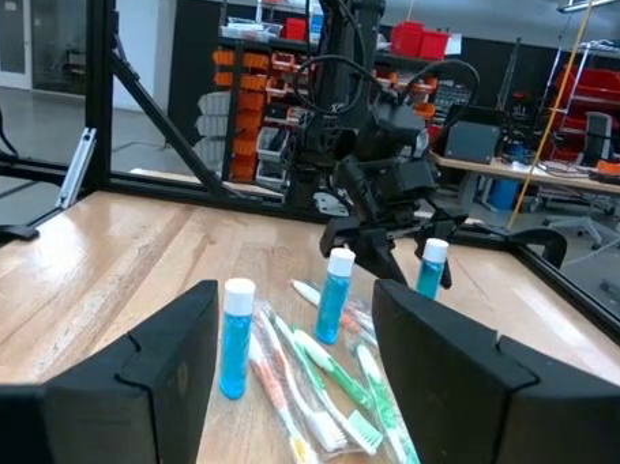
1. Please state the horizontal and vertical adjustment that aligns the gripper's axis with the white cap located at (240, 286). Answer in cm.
2.0 centimetres left, then 10.2 centimetres down
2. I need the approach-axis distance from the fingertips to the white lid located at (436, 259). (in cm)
31.0 centimetres
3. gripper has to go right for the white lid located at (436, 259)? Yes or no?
yes
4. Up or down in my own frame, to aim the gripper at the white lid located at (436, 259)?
down
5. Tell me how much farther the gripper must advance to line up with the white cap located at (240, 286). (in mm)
188 millimetres
